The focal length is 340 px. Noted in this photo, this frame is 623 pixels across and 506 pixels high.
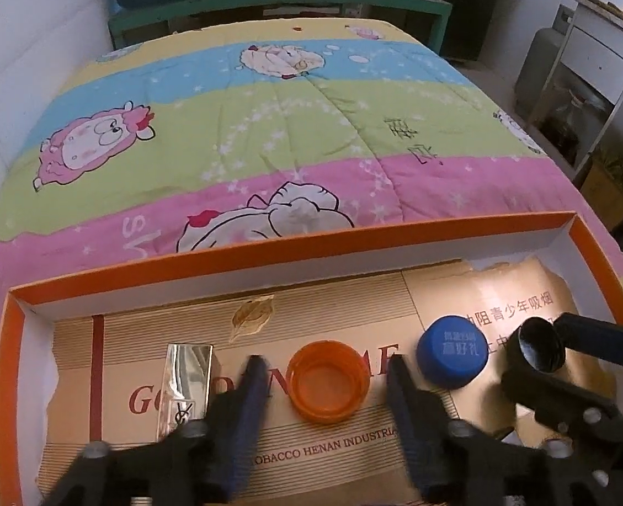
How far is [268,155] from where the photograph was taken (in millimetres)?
210

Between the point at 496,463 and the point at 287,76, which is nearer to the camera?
the point at 496,463

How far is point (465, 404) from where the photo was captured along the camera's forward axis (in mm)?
120

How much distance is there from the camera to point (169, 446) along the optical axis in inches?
2.72

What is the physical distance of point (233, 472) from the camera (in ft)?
0.21

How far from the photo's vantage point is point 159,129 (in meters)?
0.23

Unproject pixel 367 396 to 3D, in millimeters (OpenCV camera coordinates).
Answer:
(21, 56, 122)

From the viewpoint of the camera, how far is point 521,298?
0.15 metres

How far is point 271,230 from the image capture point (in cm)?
16.3

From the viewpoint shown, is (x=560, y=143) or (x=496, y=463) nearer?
(x=496, y=463)

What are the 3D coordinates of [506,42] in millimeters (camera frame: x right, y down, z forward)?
(1158, -1318, 1516)

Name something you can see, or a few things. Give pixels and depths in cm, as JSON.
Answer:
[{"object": "gold box", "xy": [184, 381], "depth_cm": 10.5}, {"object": "blue cap", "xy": [453, 350], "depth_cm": 12.1}, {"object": "striped cartoon blanket", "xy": [278, 122], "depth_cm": 23.4}, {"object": "orange-rimmed tray", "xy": [605, 282], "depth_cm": 13.4}, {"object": "upturned orange cap", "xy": [328, 381], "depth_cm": 12.0}]

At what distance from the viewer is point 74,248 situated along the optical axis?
0.531ft

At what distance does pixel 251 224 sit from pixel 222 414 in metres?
0.10

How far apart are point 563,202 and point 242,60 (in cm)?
32.8

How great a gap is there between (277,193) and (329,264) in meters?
0.06

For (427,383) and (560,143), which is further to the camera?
(560,143)

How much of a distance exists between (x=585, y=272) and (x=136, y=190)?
0.899 ft
